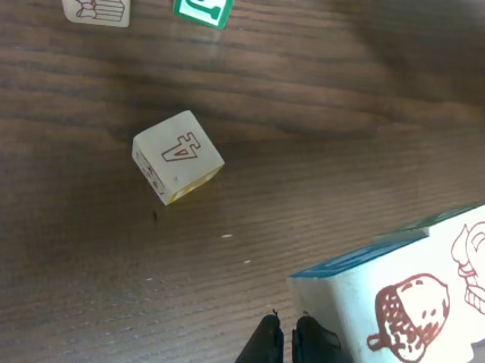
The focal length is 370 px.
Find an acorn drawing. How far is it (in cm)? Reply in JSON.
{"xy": [414, 301], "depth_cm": 8.5}
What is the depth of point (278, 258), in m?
0.210
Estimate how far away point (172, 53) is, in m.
0.207
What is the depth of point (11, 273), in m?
0.158
